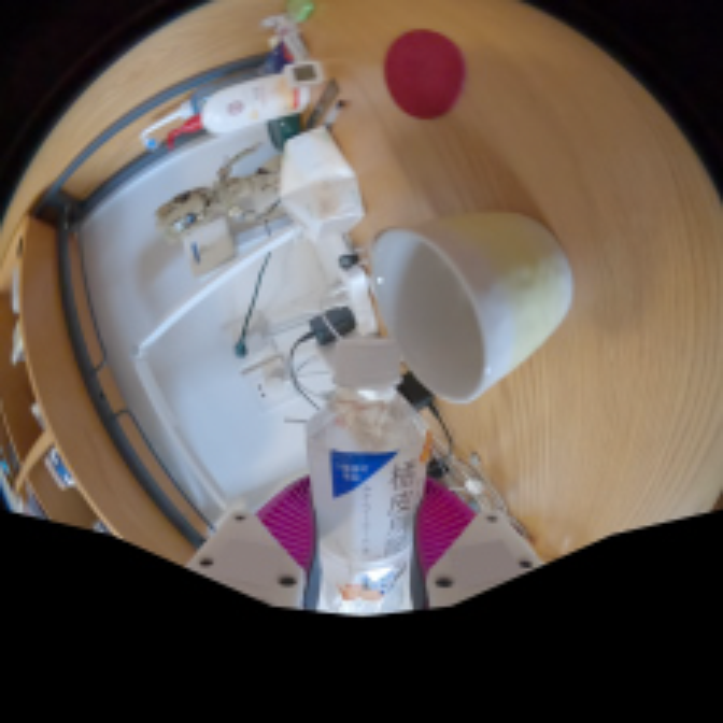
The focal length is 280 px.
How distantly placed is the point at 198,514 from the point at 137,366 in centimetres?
34.9

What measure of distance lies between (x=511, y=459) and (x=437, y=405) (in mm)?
131

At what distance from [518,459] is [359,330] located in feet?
0.97

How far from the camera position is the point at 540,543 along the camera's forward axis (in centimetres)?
23.5

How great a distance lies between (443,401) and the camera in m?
0.34

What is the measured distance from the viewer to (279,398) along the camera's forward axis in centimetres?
51.2

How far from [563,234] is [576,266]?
0.02 metres

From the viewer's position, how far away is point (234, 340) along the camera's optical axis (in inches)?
18.63

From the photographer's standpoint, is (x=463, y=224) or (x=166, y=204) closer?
(x=463, y=224)

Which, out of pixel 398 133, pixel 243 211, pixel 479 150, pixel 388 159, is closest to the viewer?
pixel 479 150

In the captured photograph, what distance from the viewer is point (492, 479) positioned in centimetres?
30.2

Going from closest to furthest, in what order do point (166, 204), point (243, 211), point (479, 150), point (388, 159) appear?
point (479, 150)
point (388, 159)
point (166, 204)
point (243, 211)

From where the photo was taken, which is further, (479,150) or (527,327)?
(479,150)

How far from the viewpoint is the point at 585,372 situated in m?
0.13

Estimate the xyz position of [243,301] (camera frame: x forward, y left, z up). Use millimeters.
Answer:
(468, 215, 105)

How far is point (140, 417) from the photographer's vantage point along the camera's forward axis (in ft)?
1.41

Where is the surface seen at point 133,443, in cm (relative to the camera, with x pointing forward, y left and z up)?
(35.8, 41.1, -15.0)

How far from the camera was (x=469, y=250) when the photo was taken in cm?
9.5

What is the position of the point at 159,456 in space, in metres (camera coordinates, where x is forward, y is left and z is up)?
(0.450, 0.429, -0.204)

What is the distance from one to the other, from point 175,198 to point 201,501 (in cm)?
59.0

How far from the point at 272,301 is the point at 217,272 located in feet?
0.38

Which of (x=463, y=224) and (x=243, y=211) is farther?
(x=243, y=211)

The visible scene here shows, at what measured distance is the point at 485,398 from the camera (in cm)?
25.8
